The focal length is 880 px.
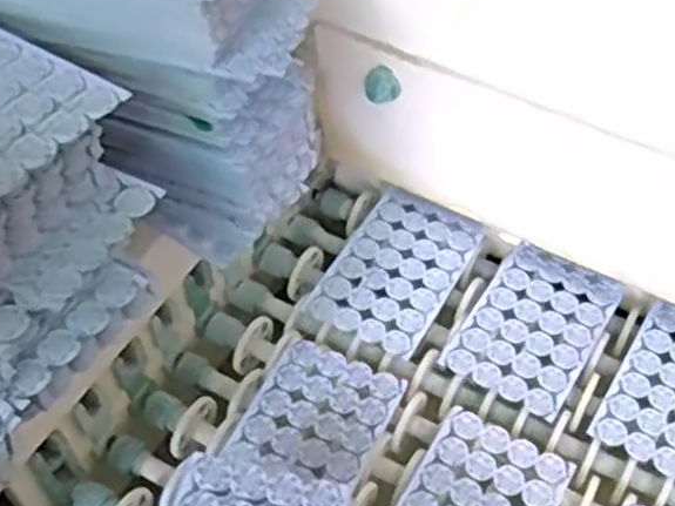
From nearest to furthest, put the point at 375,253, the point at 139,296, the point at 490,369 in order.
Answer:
the point at 139,296
the point at 490,369
the point at 375,253

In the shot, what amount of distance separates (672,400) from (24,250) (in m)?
0.397

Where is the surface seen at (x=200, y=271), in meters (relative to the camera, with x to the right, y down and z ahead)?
(-0.089, 0.012, 0.582)

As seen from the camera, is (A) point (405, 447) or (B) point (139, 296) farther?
(A) point (405, 447)

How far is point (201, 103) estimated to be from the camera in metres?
0.465

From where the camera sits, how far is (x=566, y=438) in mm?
558

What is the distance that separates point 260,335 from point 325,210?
0.132 m

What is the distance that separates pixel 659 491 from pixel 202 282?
0.320 m

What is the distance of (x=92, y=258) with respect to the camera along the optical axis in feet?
1.370

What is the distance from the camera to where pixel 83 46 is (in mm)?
468

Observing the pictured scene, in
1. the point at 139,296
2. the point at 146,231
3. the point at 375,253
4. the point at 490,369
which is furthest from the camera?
the point at 375,253

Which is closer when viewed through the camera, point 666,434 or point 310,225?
point 666,434

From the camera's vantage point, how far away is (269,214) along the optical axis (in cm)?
52.4

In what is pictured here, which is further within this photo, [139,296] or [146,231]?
[146,231]

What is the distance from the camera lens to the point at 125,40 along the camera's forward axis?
461 millimetres

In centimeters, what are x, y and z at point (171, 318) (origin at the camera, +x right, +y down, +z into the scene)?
(-10.6, 4.2, 57.3)

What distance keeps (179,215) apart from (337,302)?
132 mm

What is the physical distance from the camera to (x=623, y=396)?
0.555 m

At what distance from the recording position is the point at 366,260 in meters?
0.635

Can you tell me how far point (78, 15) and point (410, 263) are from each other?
27.9 cm

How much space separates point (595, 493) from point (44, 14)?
0.413 metres

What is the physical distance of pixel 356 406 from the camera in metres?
0.559

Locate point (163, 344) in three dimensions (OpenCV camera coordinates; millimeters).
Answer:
(-112, 60, 581)
